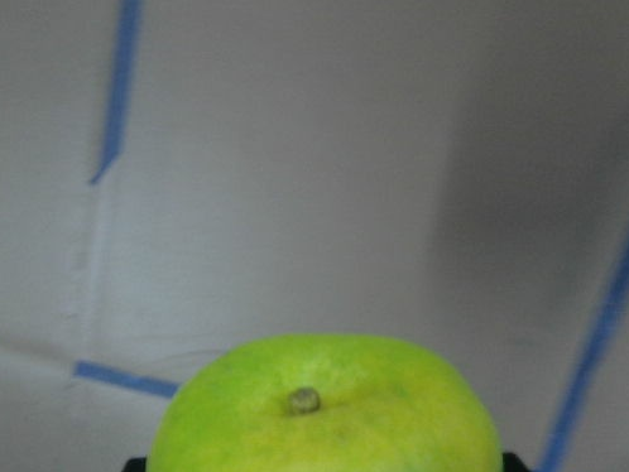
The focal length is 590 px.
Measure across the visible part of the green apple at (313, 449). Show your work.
Real size ≈ 8.9 cm
Edges: (150, 449), (500, 449)
Apparent size = 500 - 150 = 350 px
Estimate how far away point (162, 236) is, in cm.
28.7
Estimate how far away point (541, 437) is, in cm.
28.5
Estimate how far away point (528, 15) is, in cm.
23.8
